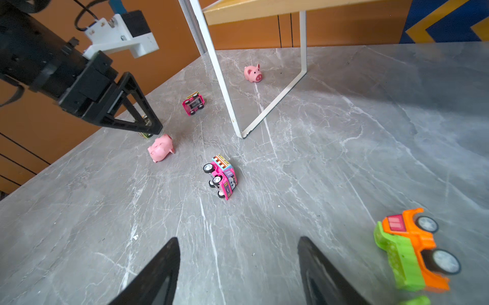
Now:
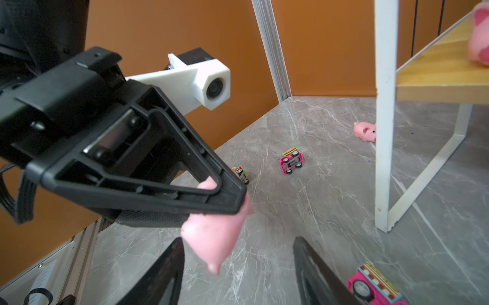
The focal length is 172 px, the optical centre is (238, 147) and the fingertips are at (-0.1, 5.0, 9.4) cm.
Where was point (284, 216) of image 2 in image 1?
[181, 145]
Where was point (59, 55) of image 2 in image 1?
out of view
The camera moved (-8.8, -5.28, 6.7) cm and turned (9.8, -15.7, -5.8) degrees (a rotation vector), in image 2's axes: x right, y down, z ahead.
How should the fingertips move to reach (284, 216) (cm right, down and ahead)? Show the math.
Match in image 1: (181, 145)
Lens distortion: small
Without the rotation = (181, 145) rotated by (-9.8, 15.7, 5.8) degrees = (229, 171)
Disparity in x = 229 − 284 = -55 px
Pixels from centre = 229 − 238 = -9 px
Depth = (focal length × move right − pixels from centre × move ahead) / disparity = (172 × (-8.8) − (-9) × 6.7) / (-55) = (-1513.6 − (-60.3)) / (-55) = -1453.3 / (-55) = 26.4 cm
Right of the camera ≈ 7.1 cm
Down from the camera ≈ 10.0 cm
From the fingertips = (right, down, depth) − fingertips = (7.1, 10.0, 26.4) − (-0.1, 5.0, 9.4) = (7.2, 5.0, 17.0) cm
Is that point where the fingertips would close? no
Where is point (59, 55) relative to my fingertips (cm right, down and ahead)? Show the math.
Match in image 1: out of view, so can't triangulate
Depth by eye ≈ 11.9 cm
Right of the camera ≈ -12.4 cm
Down from the camera ≈ -6.0 cm
From the fingertips = (right, down, depth) − fingertips = (-12.4, -6.0, 11.9) − (-0.1, 5.0, 9.4) = (-12.3, -11.0, 2.5) cm
Is that point where the fingertips would close? no
